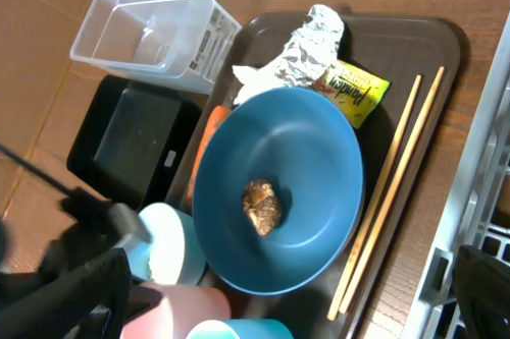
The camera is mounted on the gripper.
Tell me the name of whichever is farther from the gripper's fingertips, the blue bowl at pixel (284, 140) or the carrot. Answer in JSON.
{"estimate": "carrot"}
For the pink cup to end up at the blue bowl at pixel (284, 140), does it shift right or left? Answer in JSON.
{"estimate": "right"}
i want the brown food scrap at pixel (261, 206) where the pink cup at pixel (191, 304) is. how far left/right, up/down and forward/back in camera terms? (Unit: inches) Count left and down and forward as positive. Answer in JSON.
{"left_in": 2.5, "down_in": 3.5, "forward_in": -1.2}
